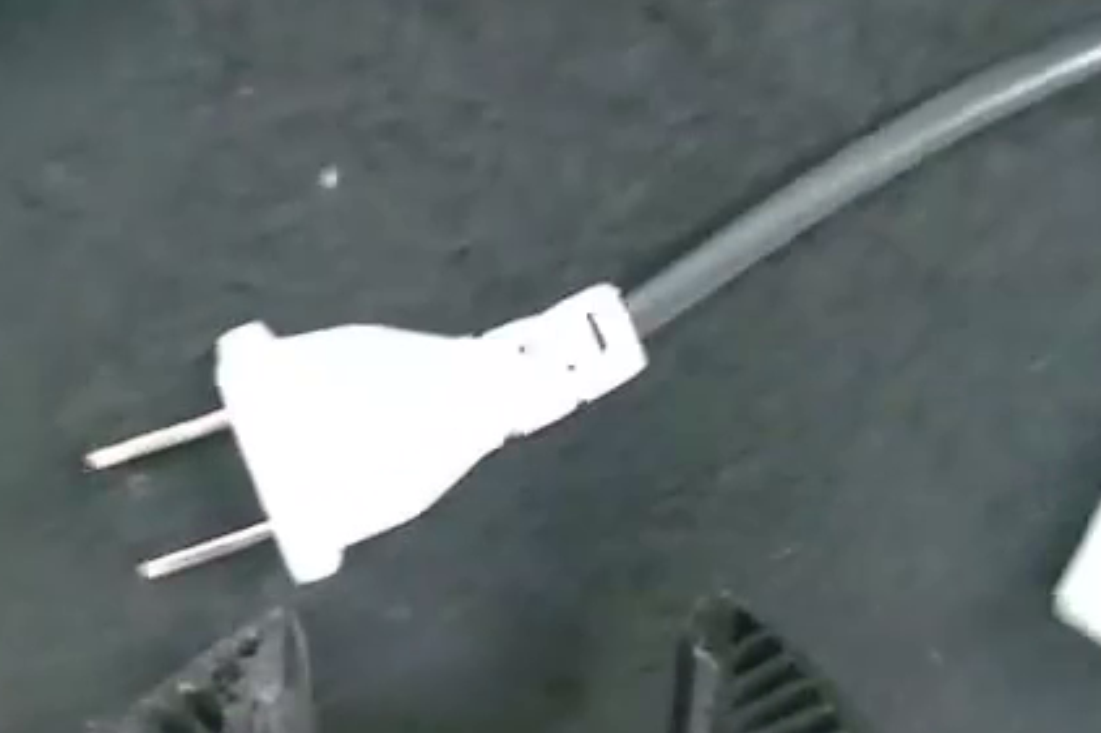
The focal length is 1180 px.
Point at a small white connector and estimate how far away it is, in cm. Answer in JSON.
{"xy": [358, 421], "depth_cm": 12.2}
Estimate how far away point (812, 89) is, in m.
0.118
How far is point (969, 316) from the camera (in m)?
0.132
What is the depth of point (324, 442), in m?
0.121
